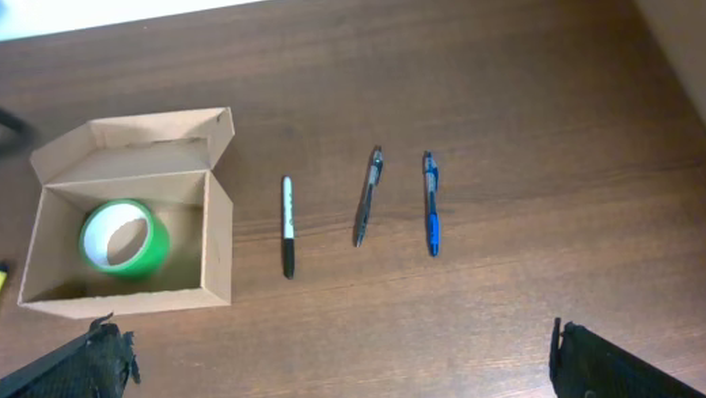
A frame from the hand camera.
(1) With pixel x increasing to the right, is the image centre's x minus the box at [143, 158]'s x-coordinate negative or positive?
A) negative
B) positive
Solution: B
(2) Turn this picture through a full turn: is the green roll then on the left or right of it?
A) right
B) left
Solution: B
